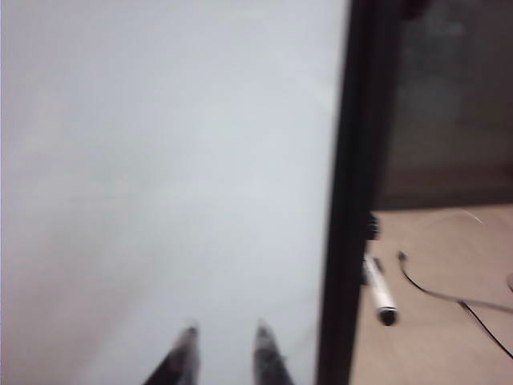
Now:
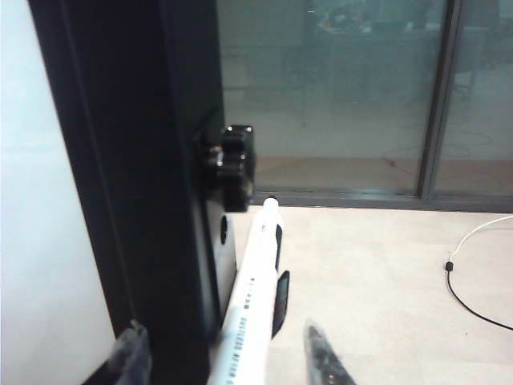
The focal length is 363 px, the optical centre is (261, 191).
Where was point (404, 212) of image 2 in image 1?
hidden
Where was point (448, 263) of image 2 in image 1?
[399, 253]
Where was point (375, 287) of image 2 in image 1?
hidden
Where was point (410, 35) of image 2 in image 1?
hidden
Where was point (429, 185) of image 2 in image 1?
[379, 190]
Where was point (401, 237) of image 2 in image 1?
hidden
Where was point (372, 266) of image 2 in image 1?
hidden
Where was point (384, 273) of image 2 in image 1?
hidden
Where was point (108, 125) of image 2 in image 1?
[350, 223]
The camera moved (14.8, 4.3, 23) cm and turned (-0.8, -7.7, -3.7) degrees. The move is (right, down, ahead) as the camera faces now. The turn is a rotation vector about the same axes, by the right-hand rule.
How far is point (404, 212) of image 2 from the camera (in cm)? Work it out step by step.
Same point in image 1: hidden, so can't triangulate
Depth by eye ≈ 179.0 cm
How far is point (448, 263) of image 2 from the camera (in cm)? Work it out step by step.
Same point in image 1: (399, 253)
Lens distortion: small
With the camera's turn undone = (399, 253) rotated by (0.8, 7.7, 3.7) degrees = (453, 262)
Parallax in x = 453 − 448 = 5 px, too small to triangulate
Depth by eye ≈ 142.6 cm
